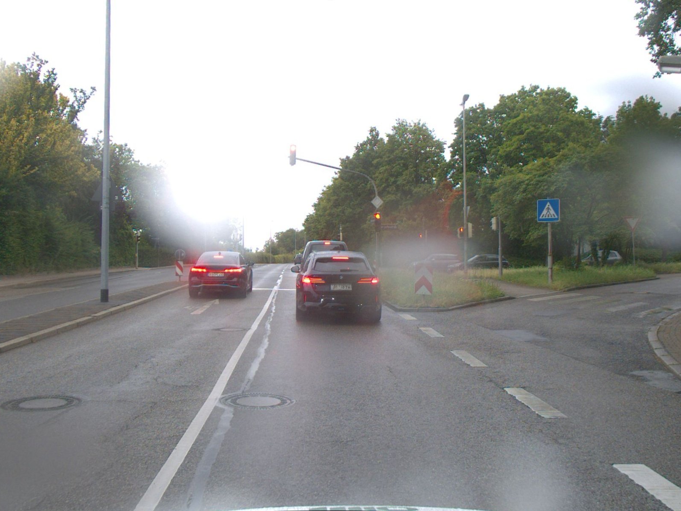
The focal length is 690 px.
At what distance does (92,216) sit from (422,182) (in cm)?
3573

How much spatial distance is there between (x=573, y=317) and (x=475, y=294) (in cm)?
400

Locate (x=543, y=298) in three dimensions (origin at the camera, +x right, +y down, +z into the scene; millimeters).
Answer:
(6362, 1296, 21688)

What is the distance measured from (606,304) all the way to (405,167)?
53.7 meters

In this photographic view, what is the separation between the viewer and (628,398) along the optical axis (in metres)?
7.57

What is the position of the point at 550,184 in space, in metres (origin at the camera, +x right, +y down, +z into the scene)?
(8.59, -2.76, 28.28)

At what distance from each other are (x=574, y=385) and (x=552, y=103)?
4981 centimetres

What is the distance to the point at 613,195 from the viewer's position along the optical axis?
28.9 metres

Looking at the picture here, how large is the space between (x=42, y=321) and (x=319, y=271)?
5.66 metres

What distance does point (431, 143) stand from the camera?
70948 millimetres

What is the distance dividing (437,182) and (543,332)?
171 ft

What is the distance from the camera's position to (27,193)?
35.6 meters

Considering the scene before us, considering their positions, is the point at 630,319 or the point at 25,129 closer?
the point at 630,319

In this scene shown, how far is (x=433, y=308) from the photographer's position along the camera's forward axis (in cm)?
1800

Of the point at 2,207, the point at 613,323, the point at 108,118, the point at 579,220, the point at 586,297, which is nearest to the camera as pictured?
the point at 613,323

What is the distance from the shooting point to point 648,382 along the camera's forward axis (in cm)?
877

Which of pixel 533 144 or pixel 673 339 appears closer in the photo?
pixel 673 339

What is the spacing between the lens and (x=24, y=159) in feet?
112

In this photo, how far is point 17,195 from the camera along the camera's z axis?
33346 mm

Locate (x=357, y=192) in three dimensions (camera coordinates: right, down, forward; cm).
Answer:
(196, -684, 7780)

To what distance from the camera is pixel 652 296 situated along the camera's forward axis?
2229 centimetres

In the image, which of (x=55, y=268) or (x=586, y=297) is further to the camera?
(x=55, y=268)

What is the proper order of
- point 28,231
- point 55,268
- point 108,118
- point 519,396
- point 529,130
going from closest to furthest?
point 519,396, point 108,118, point 28,231, point 55,268, point 529,130
